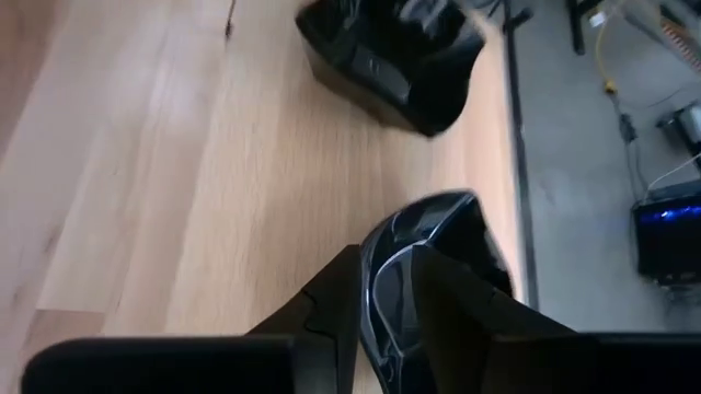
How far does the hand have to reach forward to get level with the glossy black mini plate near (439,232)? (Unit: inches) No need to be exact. 2
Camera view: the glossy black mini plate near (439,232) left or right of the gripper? right
